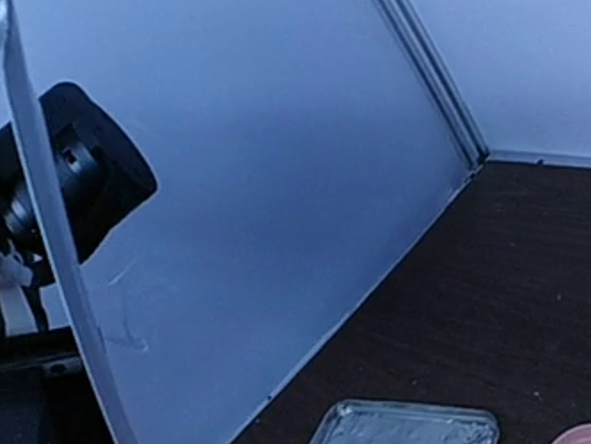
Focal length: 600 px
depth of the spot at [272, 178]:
69.3 cm
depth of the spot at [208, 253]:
66.4 cm
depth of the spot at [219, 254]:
67.0 cm
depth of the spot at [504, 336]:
54.5 cm
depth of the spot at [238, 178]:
67.2 cm
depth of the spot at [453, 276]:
65.6 cm
